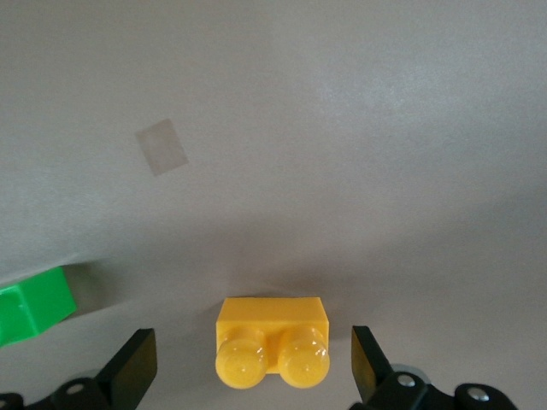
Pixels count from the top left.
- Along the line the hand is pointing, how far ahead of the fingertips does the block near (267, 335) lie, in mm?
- 18 millimetres or so.
